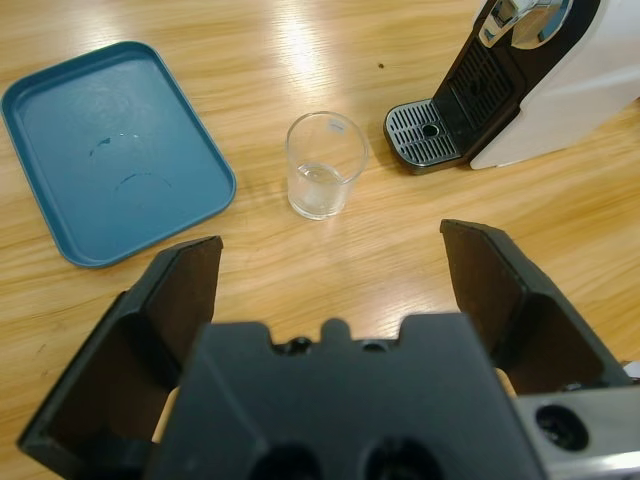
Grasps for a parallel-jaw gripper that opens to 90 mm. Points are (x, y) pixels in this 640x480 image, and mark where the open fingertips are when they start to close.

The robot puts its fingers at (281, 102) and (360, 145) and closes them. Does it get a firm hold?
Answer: No

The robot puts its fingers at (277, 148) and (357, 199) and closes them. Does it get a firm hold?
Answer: Yes

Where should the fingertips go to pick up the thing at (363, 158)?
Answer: [[277, 149], [370, 175]]

